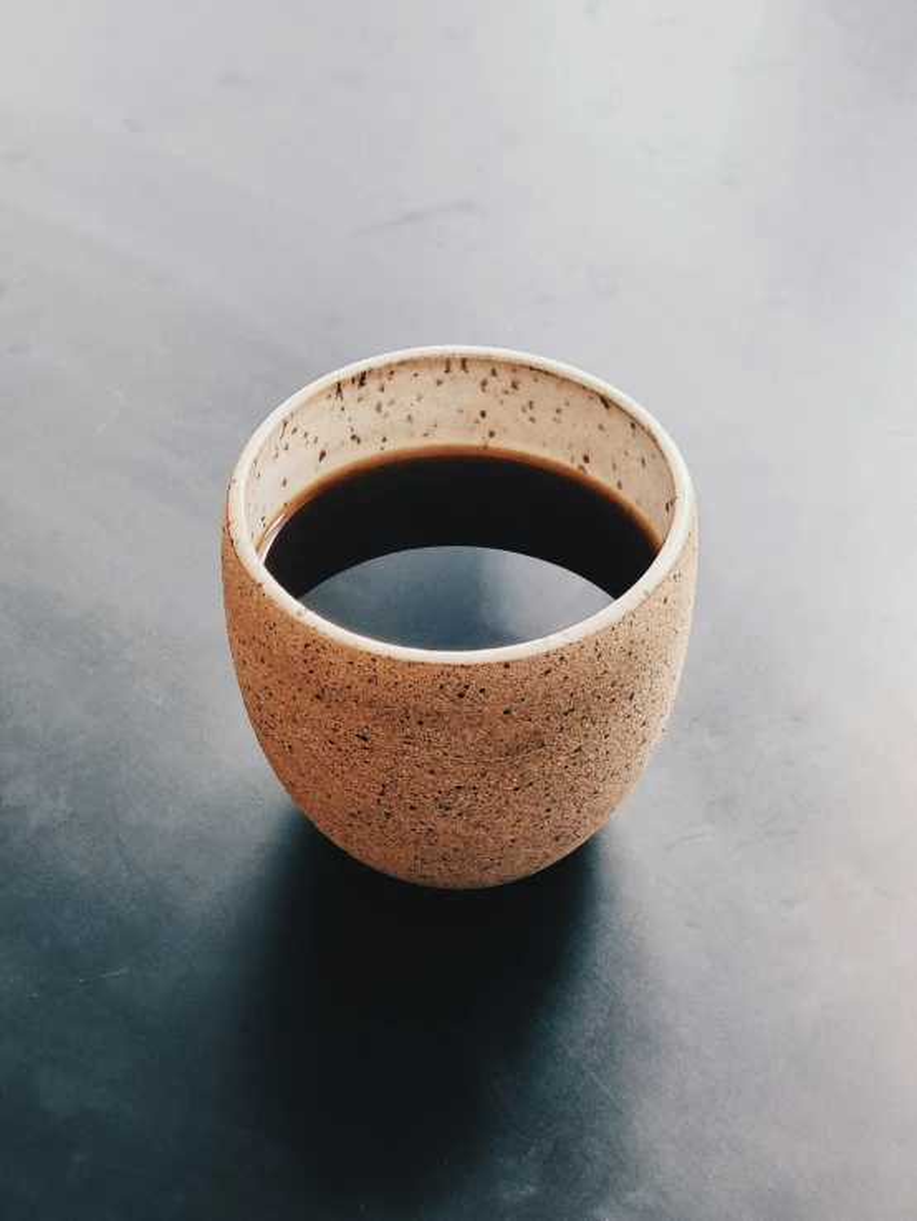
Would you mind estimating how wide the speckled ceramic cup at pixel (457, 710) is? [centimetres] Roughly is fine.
Approximately 8 cm.
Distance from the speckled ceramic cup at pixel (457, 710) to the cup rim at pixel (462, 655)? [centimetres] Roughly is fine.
Approximately 1 cm.
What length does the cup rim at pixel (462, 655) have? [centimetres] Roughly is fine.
Approximately 8 cm.
